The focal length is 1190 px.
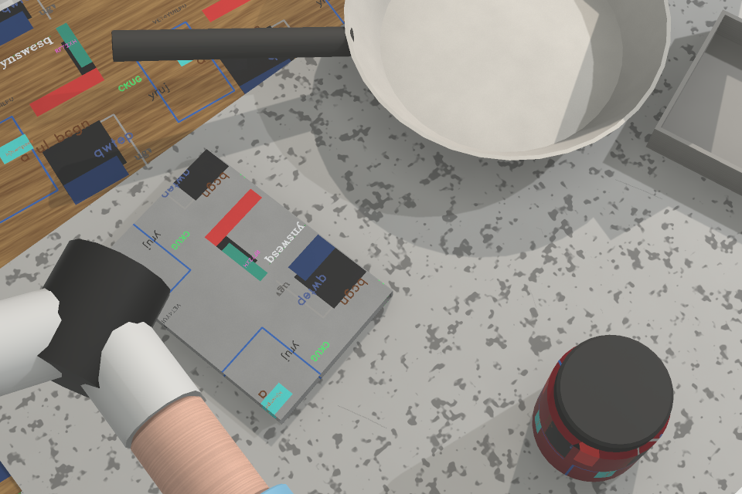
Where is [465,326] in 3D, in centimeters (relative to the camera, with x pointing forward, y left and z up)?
(82.7, -6.6, -5.6)

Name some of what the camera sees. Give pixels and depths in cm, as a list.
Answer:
- jar [602,407]: 70.8 cm

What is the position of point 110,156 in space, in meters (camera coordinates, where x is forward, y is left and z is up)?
(0.877, 0.192, 0.067)

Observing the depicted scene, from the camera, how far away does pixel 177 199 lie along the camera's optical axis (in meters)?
0.849

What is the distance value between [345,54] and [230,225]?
0.499 ft

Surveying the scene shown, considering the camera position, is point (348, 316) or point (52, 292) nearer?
point (52, 292)

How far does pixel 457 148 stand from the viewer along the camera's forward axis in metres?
0.829

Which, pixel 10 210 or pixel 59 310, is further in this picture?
pixel 10 210

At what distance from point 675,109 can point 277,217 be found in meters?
0.308

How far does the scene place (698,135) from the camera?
2.891ft

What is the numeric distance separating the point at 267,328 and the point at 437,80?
0.233 m

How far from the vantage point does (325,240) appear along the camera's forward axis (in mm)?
838

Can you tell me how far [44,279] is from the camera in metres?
0.838

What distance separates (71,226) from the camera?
854 mm

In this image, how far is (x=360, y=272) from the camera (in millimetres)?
829

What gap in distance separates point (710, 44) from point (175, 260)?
0.438 metres

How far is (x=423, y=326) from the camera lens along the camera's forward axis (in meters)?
0.827
